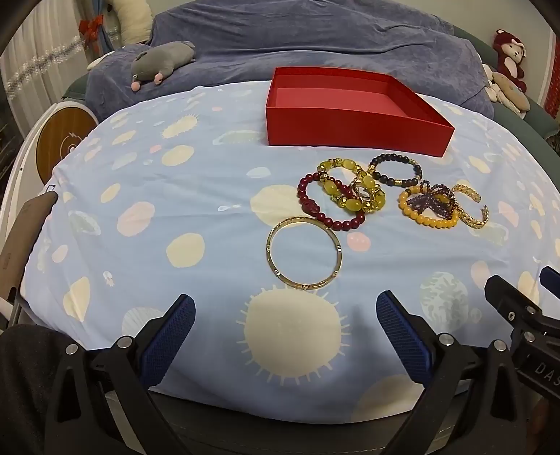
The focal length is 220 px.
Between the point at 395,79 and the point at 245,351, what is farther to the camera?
the point at 395,79

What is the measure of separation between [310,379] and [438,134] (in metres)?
0.293

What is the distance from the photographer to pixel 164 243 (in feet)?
0.566

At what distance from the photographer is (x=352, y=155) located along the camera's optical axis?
23.4cm

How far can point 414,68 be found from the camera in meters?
0.754

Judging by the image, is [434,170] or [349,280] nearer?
[349,280]

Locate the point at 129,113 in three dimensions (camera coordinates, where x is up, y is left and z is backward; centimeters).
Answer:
(29.5, 39.1, -42.1)

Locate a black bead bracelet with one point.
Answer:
(392, 159)

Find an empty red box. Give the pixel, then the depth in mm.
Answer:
(352, 129), 223 mm

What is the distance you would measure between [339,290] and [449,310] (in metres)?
0.091

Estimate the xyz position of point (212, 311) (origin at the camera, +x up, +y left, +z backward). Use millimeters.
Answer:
(-56, 45, -137)

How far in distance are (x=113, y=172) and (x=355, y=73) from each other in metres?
0.464

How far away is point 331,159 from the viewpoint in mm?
229

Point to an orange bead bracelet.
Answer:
(428,220)

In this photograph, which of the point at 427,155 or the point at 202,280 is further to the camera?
the point at 427,155

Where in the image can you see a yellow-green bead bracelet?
(350, 201)

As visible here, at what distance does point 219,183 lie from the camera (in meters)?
0.214

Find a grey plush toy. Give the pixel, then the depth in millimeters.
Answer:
(162, 64), 738 millimeters

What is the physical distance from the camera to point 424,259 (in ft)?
0.496

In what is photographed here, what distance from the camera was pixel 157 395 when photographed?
0.333 ft

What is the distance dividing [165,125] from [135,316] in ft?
1.053

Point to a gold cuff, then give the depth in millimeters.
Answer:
[471,220], 165 millimeters

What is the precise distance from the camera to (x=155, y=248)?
16.9 centimetres
